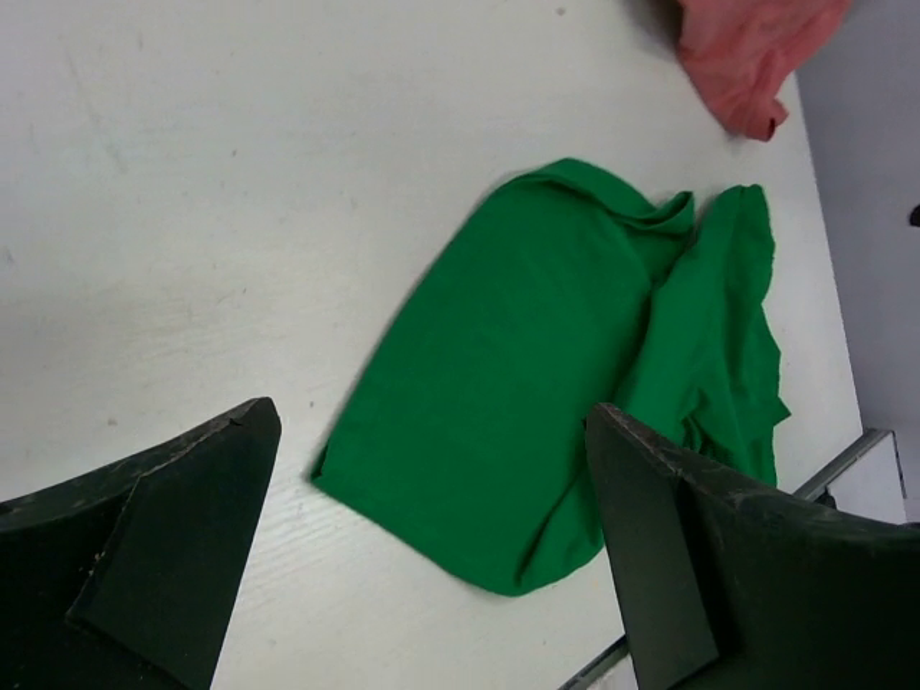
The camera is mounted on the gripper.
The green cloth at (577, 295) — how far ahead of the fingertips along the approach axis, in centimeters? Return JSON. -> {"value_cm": 21.7}
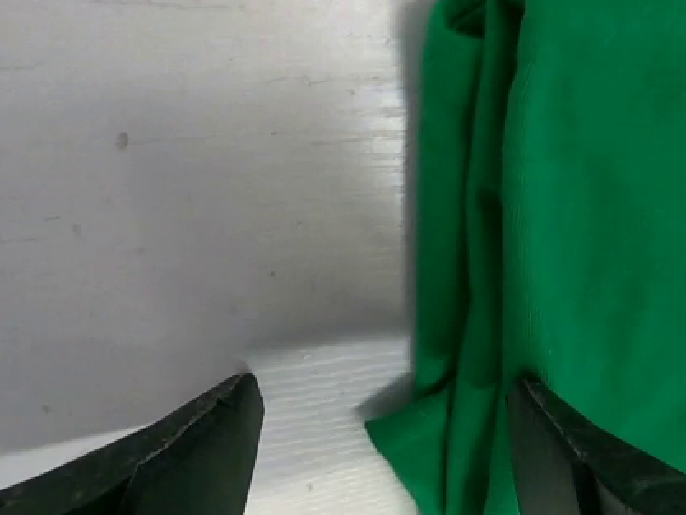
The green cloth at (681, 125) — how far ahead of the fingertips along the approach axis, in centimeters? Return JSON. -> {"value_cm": 3.4}
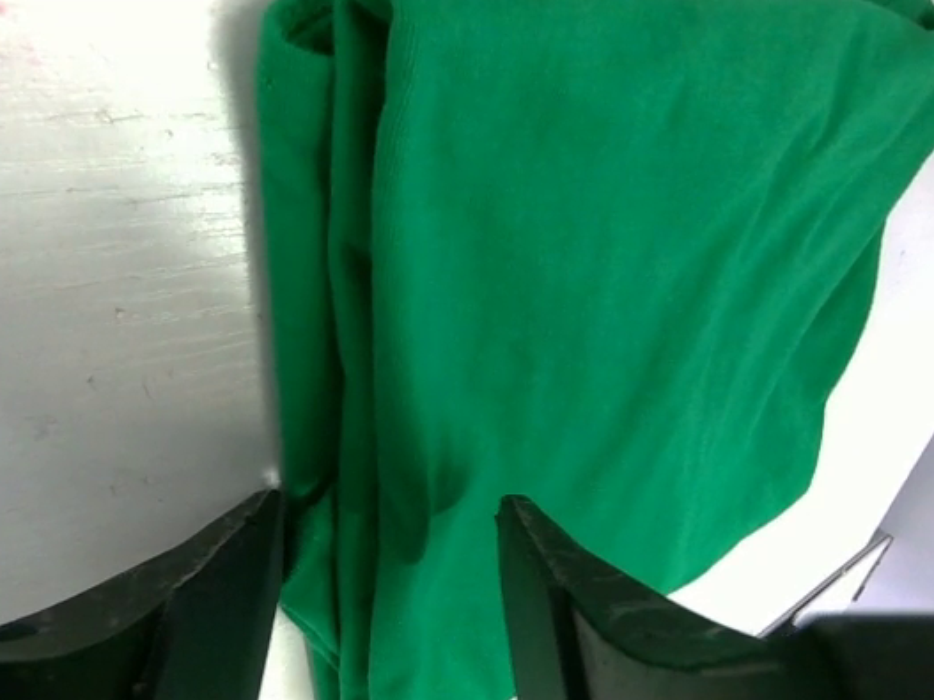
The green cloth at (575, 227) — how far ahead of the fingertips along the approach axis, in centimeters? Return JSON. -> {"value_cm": 4.0}
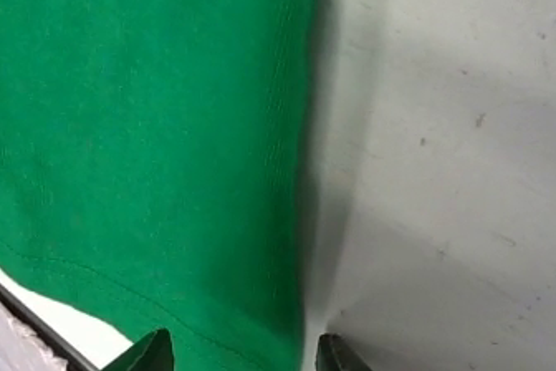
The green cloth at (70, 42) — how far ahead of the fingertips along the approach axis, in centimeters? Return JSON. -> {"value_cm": 3.7}
